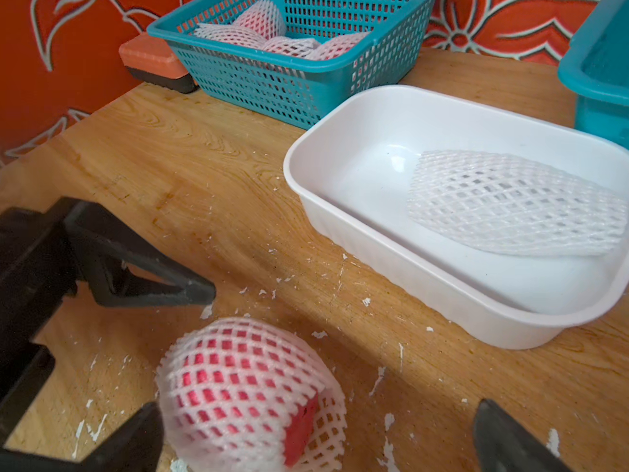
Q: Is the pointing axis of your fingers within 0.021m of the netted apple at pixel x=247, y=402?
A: No
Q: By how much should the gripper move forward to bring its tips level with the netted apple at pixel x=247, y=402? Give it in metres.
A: 0.020
